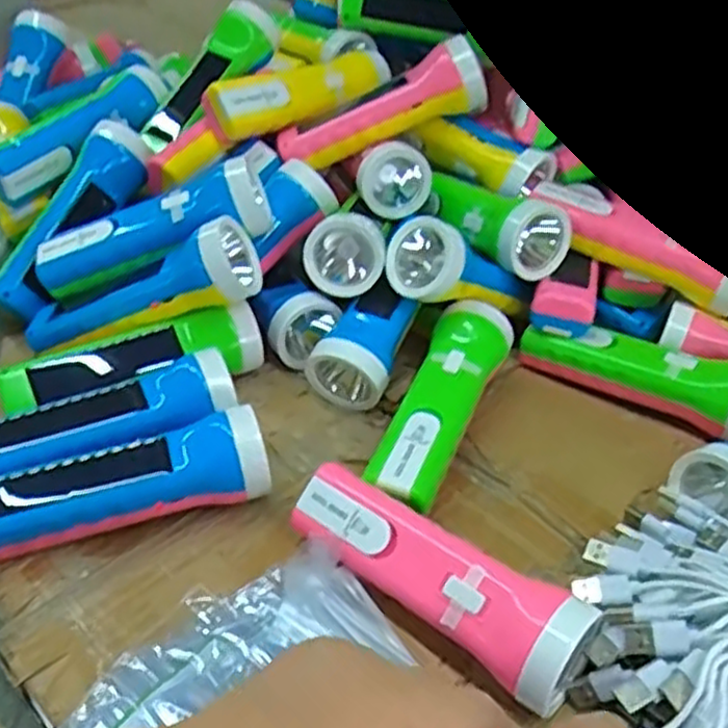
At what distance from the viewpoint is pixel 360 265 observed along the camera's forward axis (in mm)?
533

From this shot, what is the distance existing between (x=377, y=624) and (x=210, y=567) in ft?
0.31

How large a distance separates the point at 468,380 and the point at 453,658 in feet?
0.57

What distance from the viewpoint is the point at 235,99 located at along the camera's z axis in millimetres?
577

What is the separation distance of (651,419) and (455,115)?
0.907 ft

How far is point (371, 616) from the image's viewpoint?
0.39 m

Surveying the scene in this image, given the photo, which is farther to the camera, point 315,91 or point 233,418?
point 315,91

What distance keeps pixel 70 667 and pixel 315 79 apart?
456mm

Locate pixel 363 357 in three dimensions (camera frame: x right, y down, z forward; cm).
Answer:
(0.0, -0.4, 49.3)

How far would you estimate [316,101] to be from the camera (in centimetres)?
61.0

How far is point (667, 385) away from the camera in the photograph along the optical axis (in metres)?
0.51

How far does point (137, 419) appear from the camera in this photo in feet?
1.45

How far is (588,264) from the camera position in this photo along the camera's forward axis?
0.56m

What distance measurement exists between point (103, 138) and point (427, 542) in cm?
41.2

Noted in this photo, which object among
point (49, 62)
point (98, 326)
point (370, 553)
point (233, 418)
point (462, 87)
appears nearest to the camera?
point (370, 553)

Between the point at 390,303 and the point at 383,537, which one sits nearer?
the point at 383,537

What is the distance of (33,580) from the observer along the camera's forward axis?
1.320 ft

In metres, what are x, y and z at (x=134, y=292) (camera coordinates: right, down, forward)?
(-0.149, -0.046, 0.501)

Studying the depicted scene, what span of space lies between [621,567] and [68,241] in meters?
0.41

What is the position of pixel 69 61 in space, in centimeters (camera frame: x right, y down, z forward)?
(-29.9, -30.6, 78.2)

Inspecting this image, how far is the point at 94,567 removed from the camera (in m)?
0.41

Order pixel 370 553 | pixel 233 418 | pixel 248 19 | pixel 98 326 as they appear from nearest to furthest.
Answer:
pixel 370 553
pixel 233 418
pixel 98 326
pixel 248 19

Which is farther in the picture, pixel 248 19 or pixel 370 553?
pixel 248 19
